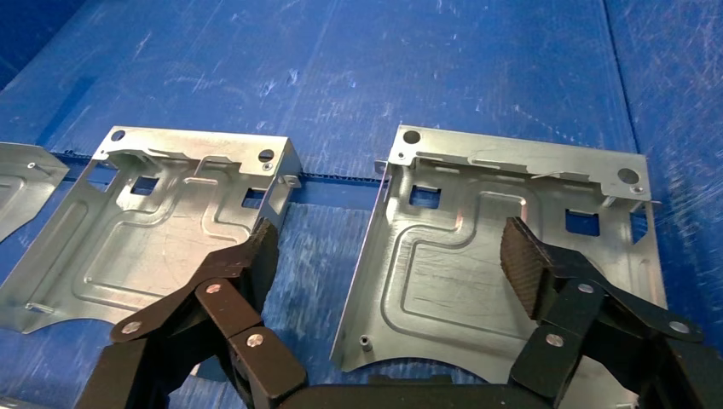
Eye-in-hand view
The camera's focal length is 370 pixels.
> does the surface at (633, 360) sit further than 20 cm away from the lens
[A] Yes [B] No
[B] No
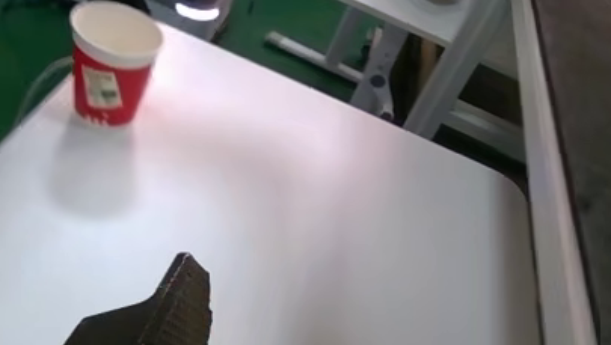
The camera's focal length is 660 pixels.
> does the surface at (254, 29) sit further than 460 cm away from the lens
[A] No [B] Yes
[A] No
